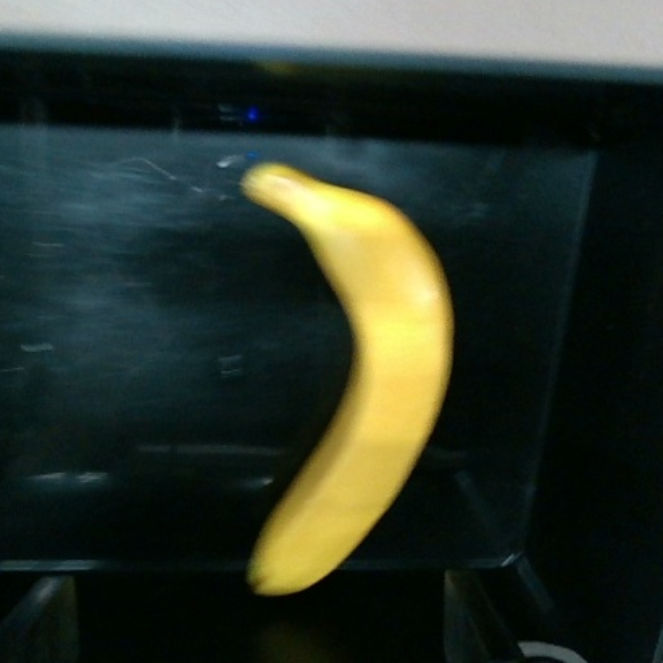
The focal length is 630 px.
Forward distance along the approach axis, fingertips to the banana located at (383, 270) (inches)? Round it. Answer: 3 in
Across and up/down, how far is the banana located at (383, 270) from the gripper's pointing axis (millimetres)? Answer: Right by 40 mm and up by 86 mm
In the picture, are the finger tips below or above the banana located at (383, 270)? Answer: Below
